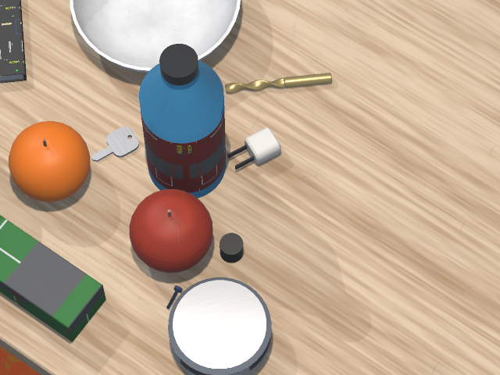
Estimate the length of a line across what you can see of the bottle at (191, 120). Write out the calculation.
Physical span ≈ 6.7 cm
Endpoints: (142, 122), (224, 119)
Span in the image = √((224 - 142)² + (122 - 119)²) = 82 px
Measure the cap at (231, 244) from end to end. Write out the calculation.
Physical span ≈ 2.6 cm
Endpoints: (231, 233), (231, 262)
Span in the image = 262 - 233 = 29 px
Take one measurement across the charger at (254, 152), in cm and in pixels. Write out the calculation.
Physical span ≈ 2.5 cm
Endpoints: (247, 137), (260, 163)
Span in the image = √((260 - 247)² + (163 - 137)²) = 29 px
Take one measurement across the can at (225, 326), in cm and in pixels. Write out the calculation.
Physical span ≈ 8.4 cm
Endpoints: (168, 326), (270, 326)
Span in the image = 270 - 168 = 102 px
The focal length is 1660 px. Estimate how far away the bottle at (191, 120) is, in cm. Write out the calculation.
Depth = focal length · physical span / span in the image = 1660 · 6.7 / 82 = 135.6 cm
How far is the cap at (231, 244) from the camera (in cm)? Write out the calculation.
Depth = focal length · physical span / span in the image = 1660 · 2.6 / 29 = 148.8 cm
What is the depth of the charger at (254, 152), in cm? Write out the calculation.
Depth = focal length · physical span / span in the image = 1660 · 2.5 / 29 = 143.1 cm
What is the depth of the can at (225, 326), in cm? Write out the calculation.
Depth = focal length · physical span / span in the image = 1660 · 8.4 / 102 = 136.7 cm
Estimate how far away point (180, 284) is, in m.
1.41
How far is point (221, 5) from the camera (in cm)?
150.7
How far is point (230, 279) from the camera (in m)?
1.38
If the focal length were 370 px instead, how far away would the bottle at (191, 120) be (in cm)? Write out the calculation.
Depth = focal length · physical span / span in the image = 370 · 6.7 / 82 = 30.2 cm
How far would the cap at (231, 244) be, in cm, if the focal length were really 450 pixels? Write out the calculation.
Depth = focal length · physical span / span in the image = 450 · 2.6 / 29 = 40.3 cm
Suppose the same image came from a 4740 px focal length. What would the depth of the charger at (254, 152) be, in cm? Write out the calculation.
Depth = focal length · physical span / span in the image = 4740 · 2.5 / 29 = 408.6 cm
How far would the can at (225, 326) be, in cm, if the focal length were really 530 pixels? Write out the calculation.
Depth = focal length · physical span / span in the image = 530 · 8.4 / 102 = 43.6 cm
